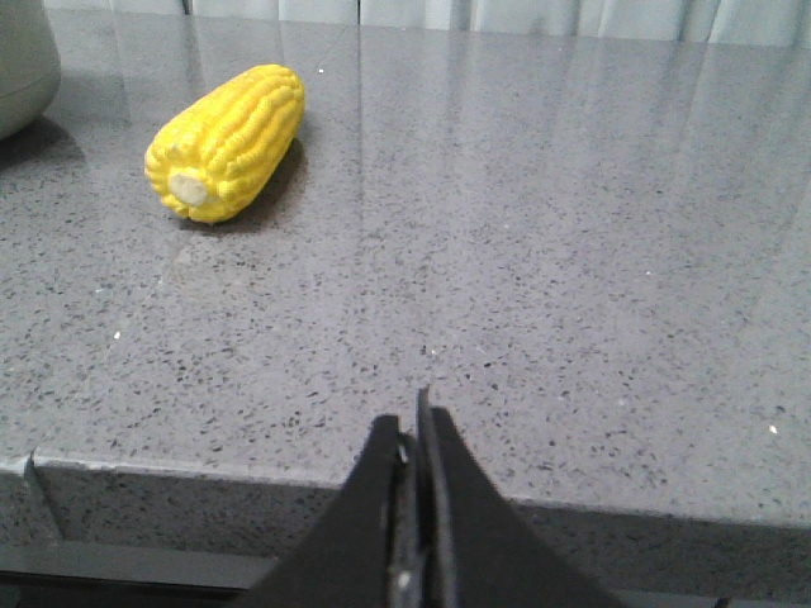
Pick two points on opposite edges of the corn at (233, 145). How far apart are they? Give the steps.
Real size: about 5.6 cm
Opposite edges: (201, 99), (264, 188)
Size in the image = sqrt((264 - 201)^2 + (188 - 99)^2) = 109 px
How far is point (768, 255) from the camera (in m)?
0.296
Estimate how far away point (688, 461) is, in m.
0.188
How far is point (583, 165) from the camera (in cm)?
38.2
